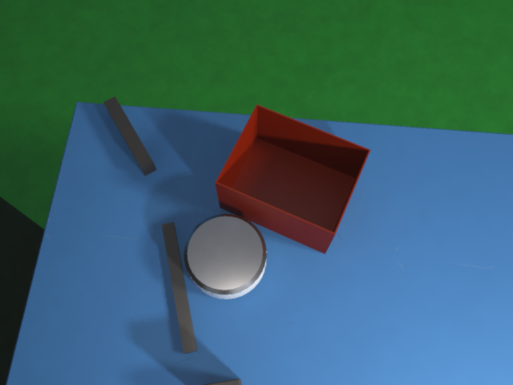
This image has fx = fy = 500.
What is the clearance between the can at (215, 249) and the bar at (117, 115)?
9.4 centimetres
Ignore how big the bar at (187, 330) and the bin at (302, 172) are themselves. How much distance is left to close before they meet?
5.4 centimetres
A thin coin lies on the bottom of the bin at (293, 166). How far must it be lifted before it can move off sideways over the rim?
7.2 centimetres
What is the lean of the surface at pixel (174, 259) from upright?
90 degrees
